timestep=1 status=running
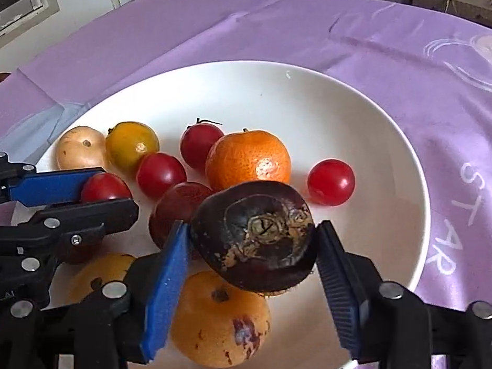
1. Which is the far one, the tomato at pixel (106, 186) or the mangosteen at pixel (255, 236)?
tomato
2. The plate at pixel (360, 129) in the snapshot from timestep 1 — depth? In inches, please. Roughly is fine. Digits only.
8
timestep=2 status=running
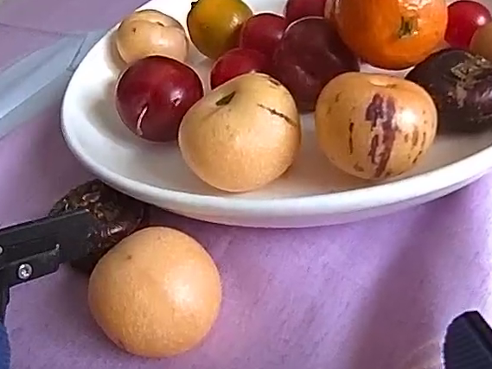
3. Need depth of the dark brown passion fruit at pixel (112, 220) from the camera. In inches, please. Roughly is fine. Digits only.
8
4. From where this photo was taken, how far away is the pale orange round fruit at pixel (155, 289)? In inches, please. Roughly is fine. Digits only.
6
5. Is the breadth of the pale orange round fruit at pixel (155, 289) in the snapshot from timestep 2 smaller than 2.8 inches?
Yes.
